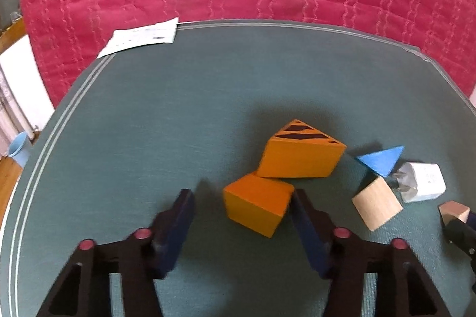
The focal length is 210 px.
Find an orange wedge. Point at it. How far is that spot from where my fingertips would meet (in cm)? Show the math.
Where the fingertips would meet: pixel (243, 191), depth ≈ 13.1 cm
Orange wedge: pixel (258, 206), depth ≈ 9.6 cm
Forward = object depth - fingertip depth = 9.6 - 13.1 = -3.5 cm
Right of the fingertips ≈ 0.7 cm
Down from the fingertips ≈ -0.1 cm
Distance = √(forward² + right² + down²) = √((-3.5)² + 0.7² + (-0.1)²) = 3.6 cm
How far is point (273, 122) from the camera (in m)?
0.184
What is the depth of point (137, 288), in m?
0.044
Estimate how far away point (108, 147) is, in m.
0.161
